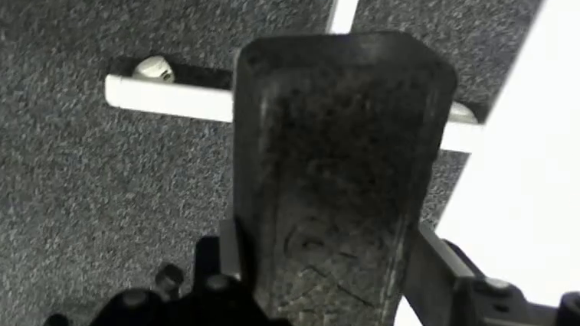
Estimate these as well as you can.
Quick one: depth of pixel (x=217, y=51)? 39.6 inches
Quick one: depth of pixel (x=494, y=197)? 9.2 inches
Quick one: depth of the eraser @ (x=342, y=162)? 5.3 inches
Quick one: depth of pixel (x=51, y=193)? 45.1 inches
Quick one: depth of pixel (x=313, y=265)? 5.8 inches
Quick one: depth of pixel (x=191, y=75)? 40.4 inches
